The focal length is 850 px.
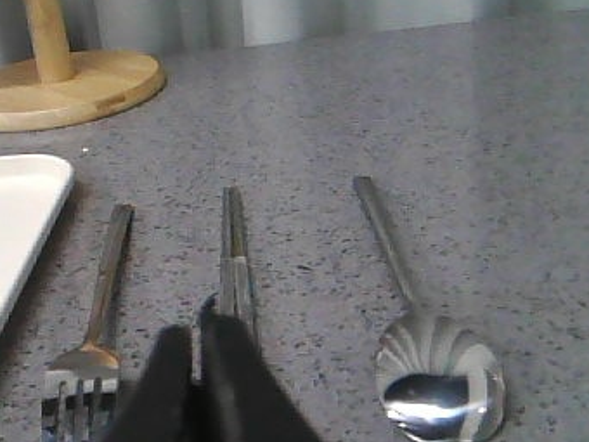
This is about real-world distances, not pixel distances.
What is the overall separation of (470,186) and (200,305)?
0.15 meters

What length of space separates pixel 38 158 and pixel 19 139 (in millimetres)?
82

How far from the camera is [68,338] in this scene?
0.31 metres

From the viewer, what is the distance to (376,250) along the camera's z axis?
35.6 cm

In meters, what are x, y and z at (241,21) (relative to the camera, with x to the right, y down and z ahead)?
(-0.041, -0.156, 0.662)

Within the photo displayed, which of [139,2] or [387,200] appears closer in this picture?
[387,200]

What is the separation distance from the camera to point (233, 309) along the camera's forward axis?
318mm

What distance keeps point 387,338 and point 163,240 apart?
126 mm

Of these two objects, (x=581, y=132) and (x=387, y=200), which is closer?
(x=387, y=200)

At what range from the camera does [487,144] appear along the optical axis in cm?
44.5

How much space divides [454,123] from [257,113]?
11.7 cm

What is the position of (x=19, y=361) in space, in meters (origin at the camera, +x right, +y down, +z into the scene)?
(-0.097, 0.050, 0.298)

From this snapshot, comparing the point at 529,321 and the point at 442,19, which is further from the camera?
the point at 442,19

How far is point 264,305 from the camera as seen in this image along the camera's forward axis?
32.2 centimetres

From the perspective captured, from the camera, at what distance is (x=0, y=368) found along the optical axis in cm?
29.4

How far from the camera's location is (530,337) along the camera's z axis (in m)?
0.30

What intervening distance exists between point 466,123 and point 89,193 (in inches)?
8.06

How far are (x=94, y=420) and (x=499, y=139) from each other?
275 millimetres

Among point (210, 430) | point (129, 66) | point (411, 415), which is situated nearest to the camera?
point (210, 430)

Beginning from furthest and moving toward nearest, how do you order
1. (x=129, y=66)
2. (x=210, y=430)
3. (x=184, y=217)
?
1. (x=129, y=66)
2. (x=184, y=217)
3. (x=210, y=430)

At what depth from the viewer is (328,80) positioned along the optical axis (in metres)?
0.56

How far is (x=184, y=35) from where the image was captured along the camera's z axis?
2.193 ft

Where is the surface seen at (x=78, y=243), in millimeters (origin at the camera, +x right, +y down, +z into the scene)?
(-96, 11, 376)
